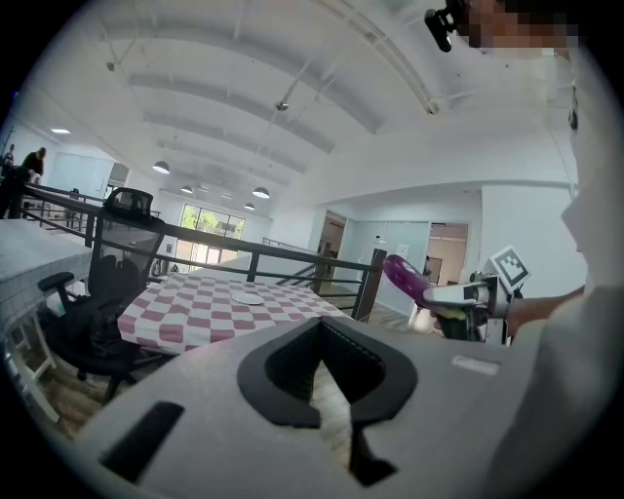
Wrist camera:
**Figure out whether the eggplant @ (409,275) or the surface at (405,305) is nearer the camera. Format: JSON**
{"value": "eggplant @ (409,275)"}

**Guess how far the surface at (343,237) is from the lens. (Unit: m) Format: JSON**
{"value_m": 5.0}

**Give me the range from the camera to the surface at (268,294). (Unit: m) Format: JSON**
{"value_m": 0.9}

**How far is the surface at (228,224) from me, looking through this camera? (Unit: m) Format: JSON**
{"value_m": 5.9}

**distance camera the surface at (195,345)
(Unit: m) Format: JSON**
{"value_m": 0.4}

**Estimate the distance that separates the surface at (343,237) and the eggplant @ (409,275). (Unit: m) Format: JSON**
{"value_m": 4.9}

